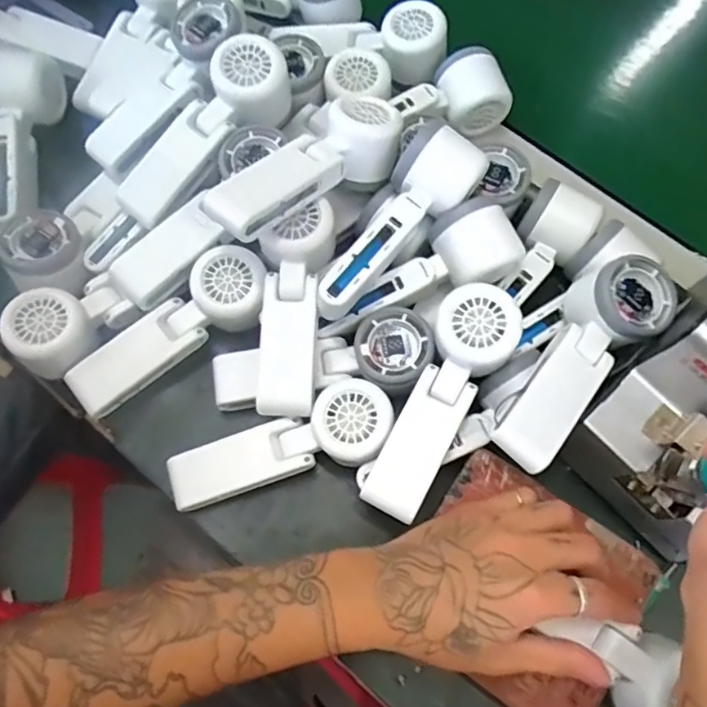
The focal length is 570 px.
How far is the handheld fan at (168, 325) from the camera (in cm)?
43.4
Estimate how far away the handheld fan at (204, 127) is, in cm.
45.0
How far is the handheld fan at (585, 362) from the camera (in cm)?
39.8
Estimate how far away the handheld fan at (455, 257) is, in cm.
43.3
